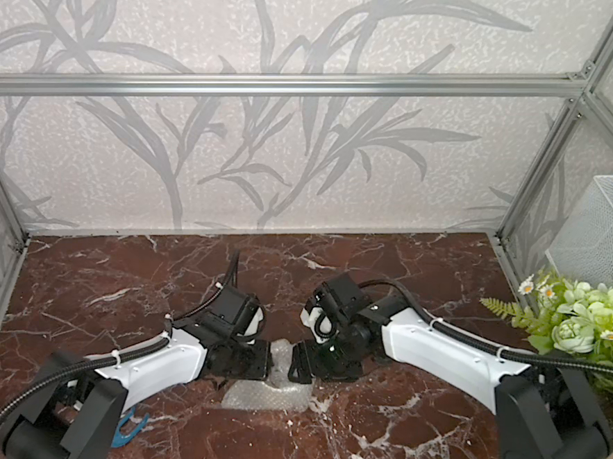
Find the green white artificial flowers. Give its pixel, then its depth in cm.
(603, 324), 67.5 cm
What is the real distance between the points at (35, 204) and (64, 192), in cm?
8.3
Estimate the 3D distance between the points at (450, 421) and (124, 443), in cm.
59.0
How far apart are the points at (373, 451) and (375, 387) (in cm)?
12.8
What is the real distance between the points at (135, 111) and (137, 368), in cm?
64.0
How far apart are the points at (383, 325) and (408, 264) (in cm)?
56.4
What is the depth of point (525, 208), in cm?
118.0
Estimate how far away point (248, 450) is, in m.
0.90
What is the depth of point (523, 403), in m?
0.48
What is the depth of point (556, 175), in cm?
109.2
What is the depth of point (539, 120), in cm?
104.7
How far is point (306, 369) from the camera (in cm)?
81.2
